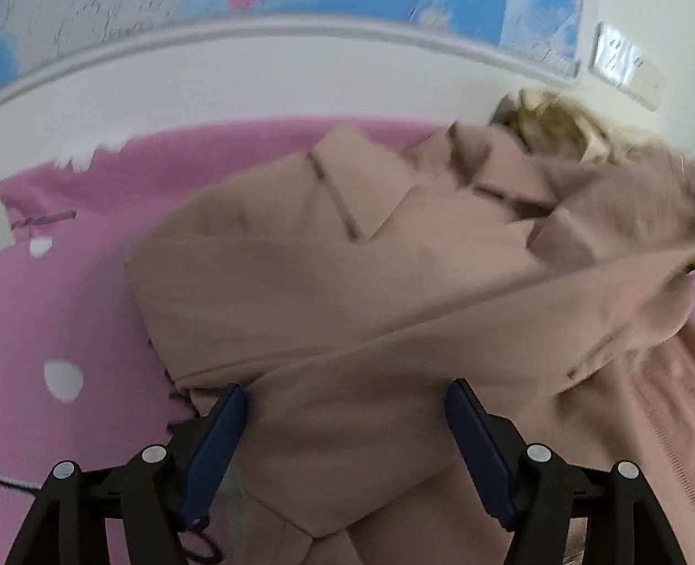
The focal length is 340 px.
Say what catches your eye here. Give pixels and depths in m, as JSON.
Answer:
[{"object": "jacket", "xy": [397, 306], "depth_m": 0.141}]

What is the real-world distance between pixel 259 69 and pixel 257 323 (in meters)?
0.242

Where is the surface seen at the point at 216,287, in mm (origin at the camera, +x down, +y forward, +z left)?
(2, 141, 58)

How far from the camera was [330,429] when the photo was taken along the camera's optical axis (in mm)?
105

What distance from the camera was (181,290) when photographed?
0.140 meters

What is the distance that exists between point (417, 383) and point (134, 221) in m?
0.261

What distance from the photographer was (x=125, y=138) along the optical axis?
0.246 metres

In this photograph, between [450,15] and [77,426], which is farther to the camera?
[450,15]

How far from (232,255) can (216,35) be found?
0.221 m

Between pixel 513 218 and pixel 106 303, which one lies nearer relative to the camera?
pixel 106 303

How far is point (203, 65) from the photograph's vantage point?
233 millimetres

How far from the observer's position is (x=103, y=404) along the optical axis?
0.120 m

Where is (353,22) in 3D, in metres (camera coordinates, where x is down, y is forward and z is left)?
(-0.237, 0.241, -0.005)

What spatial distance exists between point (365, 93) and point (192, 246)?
0.766ft

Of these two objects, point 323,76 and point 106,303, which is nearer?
point 106,303

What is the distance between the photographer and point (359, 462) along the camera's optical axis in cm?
10.1

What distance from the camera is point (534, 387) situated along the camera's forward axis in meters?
0.118

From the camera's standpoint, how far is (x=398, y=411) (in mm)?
108
